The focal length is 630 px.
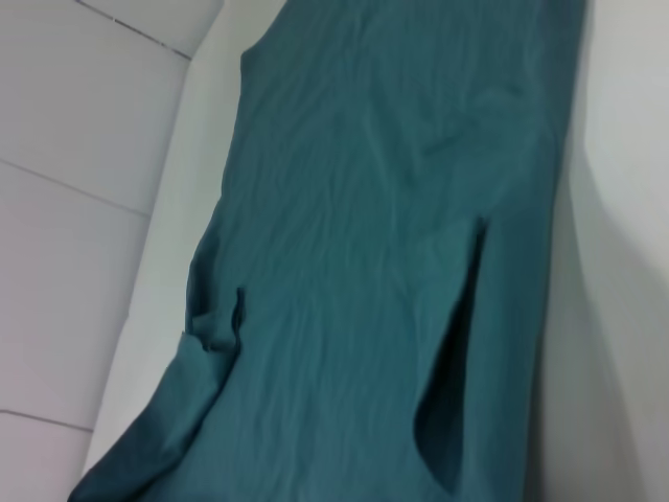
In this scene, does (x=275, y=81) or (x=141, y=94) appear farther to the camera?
(x=141, y=94)

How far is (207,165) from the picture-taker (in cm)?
89.4

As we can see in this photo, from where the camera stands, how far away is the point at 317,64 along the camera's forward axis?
0.624m

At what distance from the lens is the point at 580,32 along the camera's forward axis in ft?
1.082

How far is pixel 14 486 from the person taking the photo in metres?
0.884

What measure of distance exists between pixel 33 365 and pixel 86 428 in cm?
12.2

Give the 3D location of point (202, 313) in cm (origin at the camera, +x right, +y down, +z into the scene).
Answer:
(-14.4, 6.2, 66.0)

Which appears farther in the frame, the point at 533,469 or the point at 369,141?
the point at 369,141

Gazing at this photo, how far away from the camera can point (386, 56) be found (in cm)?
48.8

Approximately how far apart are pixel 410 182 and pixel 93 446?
73.1 centimetres

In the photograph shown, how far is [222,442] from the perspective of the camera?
0.512 metres

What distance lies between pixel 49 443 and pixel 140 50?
76.5cm

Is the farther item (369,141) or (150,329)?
(150,329)

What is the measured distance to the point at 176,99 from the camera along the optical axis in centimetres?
128.9

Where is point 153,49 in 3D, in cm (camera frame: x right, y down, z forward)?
(-37.9, -41.3, 129.5)

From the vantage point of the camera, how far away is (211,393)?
1.822ft

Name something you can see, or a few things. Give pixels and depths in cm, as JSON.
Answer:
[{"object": "shirt", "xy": [366, 209], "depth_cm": 43.8}]

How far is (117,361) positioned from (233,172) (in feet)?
1.324
